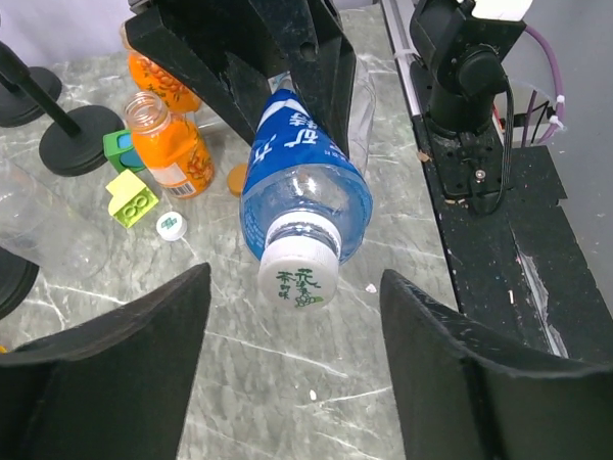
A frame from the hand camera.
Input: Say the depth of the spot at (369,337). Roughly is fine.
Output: about 35 cm
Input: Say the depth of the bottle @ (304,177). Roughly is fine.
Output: about 16 cm
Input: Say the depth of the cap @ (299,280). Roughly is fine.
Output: about 14 cm
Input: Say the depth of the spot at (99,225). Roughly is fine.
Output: about 45 cm
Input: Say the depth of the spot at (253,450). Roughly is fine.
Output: about 32 cm
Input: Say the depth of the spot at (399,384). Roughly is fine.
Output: about 11 cm
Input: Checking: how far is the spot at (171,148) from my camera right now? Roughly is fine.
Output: about 39 cm
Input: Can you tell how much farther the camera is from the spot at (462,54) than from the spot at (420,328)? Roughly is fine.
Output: about 23 cm
